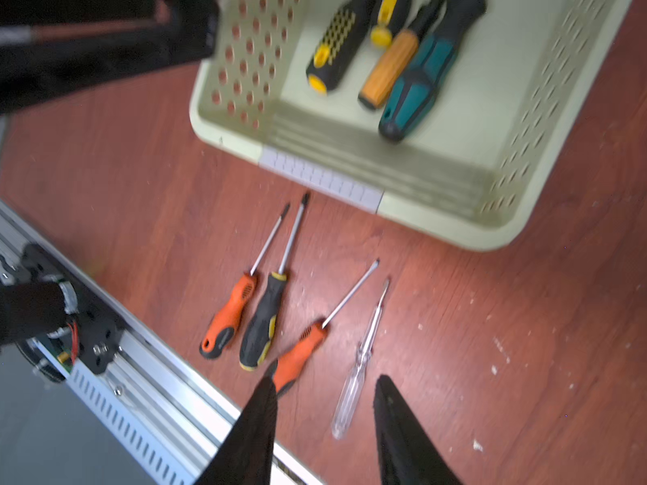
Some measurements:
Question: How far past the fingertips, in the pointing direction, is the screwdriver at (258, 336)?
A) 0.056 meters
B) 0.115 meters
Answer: B)

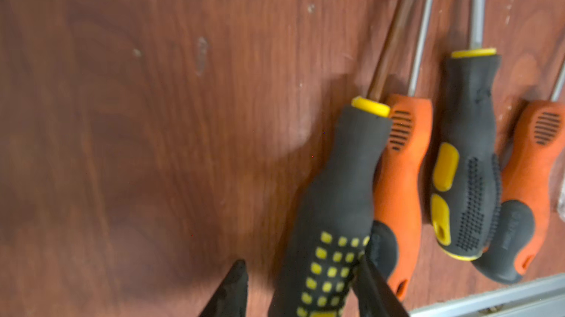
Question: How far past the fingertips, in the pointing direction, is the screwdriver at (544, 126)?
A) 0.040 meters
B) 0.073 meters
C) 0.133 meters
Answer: A)

